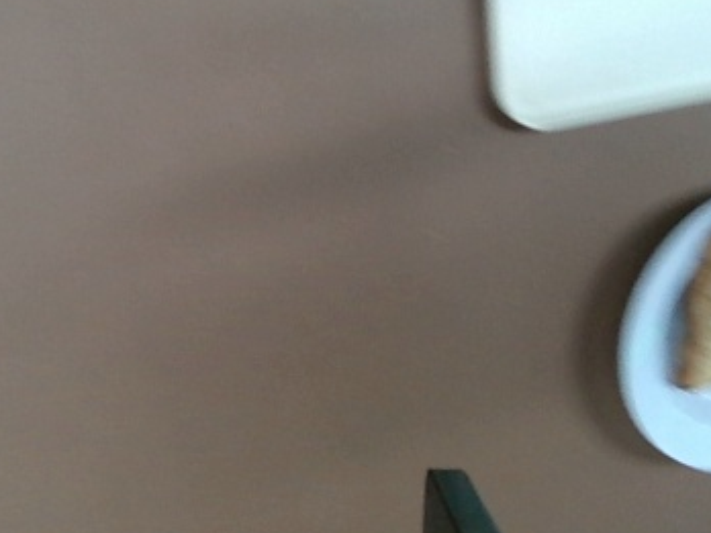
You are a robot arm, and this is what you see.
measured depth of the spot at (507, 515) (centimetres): 63.0
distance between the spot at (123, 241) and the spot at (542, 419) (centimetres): 33.6
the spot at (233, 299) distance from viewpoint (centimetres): 50.7
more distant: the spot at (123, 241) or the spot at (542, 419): spot at (542, 419)
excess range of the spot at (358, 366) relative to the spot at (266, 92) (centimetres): 7.6
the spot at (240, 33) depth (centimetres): 45.9
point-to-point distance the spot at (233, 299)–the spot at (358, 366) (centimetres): 10.2
